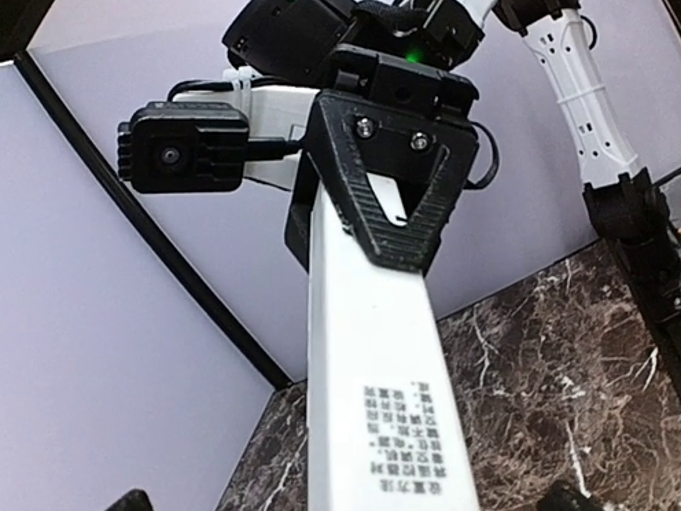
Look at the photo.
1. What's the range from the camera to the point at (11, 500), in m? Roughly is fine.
It's 0.48 m away.
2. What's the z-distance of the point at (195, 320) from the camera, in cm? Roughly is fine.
The depth is 94 cm.
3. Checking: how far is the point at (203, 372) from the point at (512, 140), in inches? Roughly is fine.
The distance is about 28 in.
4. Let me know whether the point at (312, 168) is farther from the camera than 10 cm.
yes
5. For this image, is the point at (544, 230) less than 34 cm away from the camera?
no
